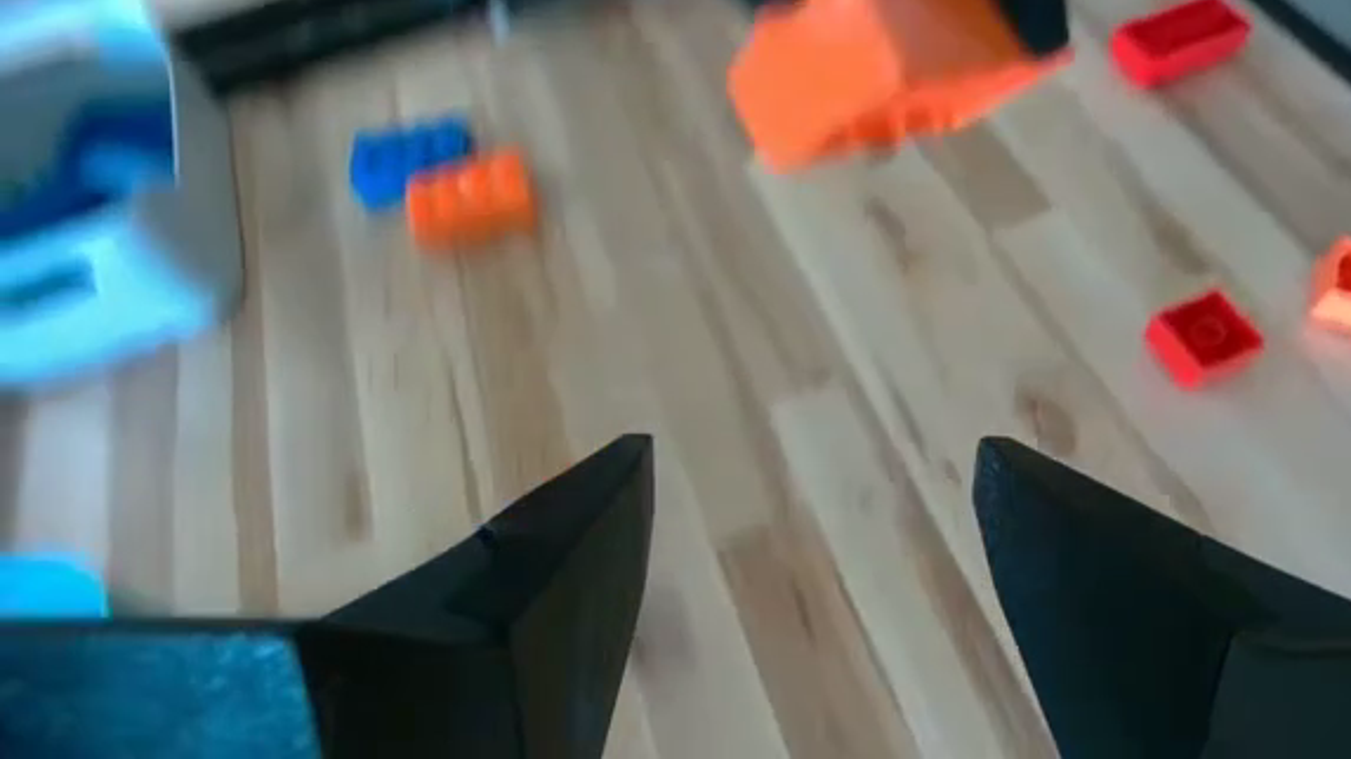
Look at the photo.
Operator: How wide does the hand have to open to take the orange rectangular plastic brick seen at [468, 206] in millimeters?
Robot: 40 mm
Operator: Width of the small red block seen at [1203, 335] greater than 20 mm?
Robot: Yes
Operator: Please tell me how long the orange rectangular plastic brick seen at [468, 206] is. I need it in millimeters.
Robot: 64 mm
